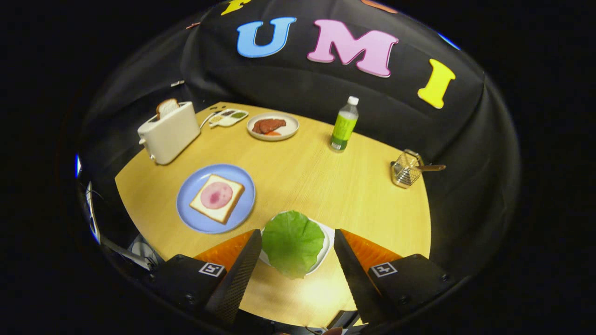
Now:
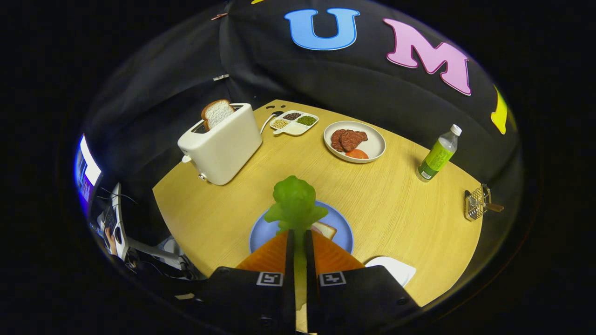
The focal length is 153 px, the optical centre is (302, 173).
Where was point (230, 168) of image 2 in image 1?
[173, 150]
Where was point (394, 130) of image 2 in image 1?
[316, 119]
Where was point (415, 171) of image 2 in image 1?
[327, 145]
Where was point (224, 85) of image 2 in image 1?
[179, 90]
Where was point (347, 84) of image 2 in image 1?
[274, 84]
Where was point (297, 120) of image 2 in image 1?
[231, 115]
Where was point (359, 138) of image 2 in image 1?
[277, 124]
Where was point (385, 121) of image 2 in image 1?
[308, 111]
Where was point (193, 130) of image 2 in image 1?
[149, 121]
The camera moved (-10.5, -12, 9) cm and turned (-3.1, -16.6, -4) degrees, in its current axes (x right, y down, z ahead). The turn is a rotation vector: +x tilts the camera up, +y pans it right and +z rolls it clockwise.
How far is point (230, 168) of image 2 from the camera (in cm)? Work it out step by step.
Same point in image 1: (173, 150)
Lens distortion: too large to triangulate
Depth ≈ 37.1 cm
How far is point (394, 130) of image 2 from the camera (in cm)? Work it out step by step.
Same point in image 1: (316, 119)
Lens distortion: too large to triangulate
Depth ≈ 54.3 cm
